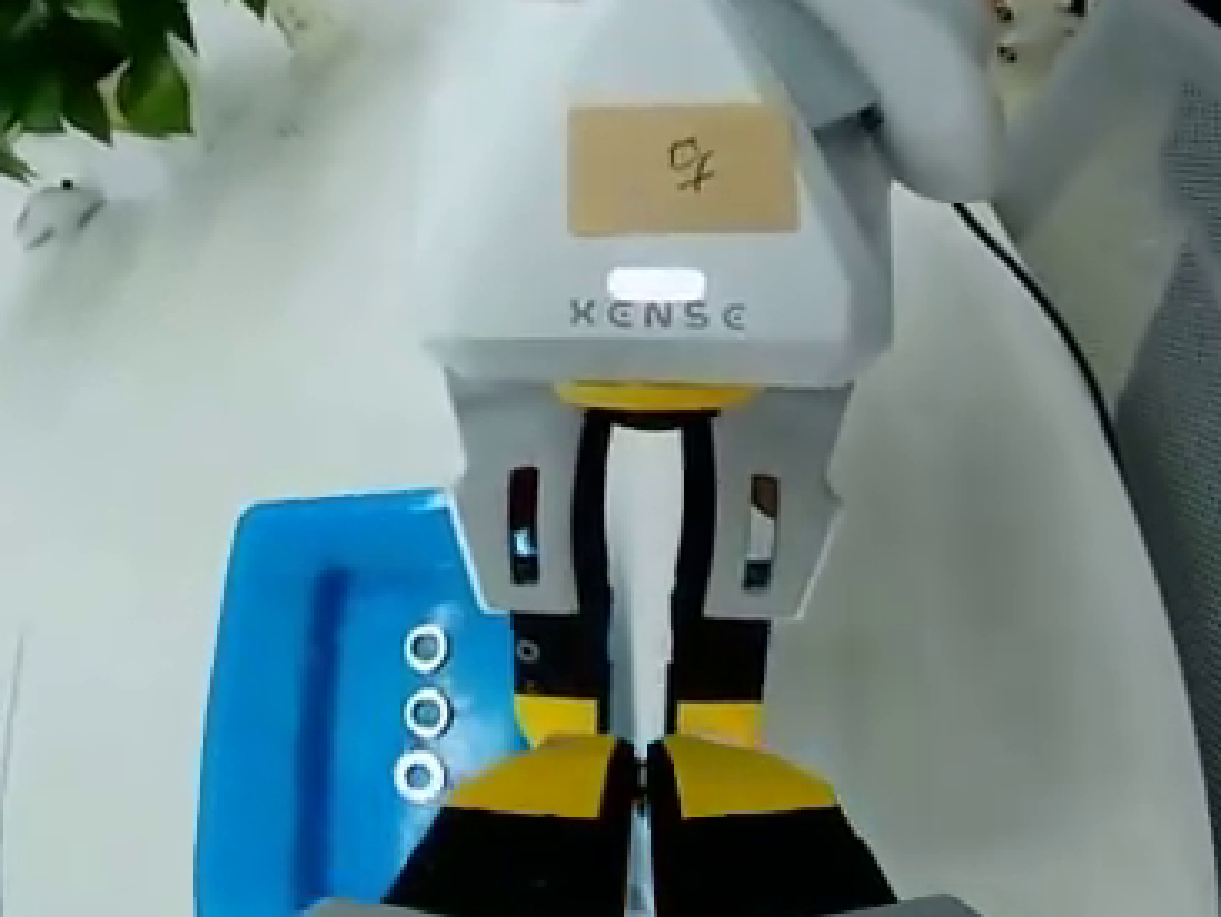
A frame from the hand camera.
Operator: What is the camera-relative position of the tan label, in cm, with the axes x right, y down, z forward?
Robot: (0.2, -2.8, 7.5)
